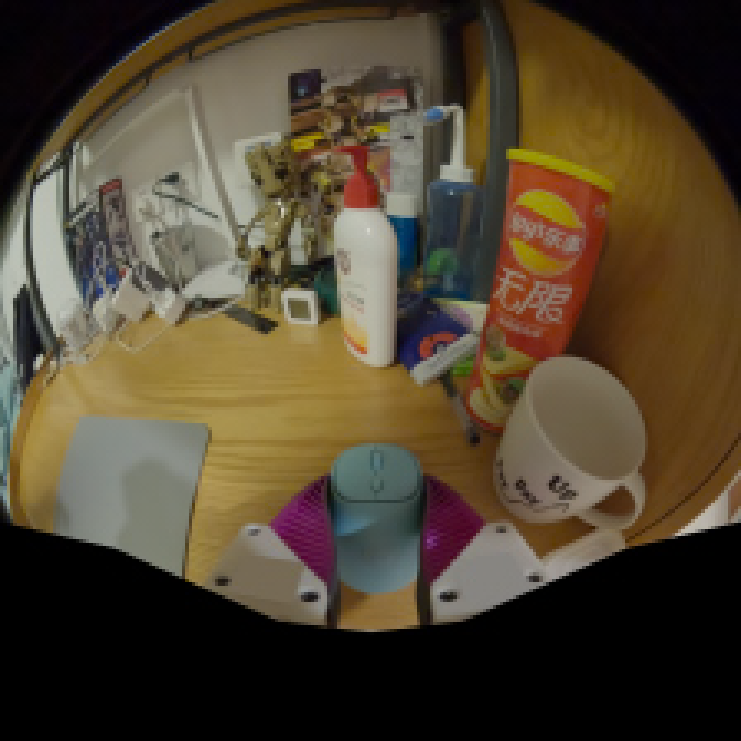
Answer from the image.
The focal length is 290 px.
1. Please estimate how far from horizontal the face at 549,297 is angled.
approximately 90°
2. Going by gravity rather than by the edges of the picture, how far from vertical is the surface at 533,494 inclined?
approximately 4°
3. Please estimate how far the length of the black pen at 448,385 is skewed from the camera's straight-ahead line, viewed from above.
approximately 11°
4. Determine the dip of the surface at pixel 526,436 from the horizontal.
approximately 89°
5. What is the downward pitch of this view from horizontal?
approximately 44°
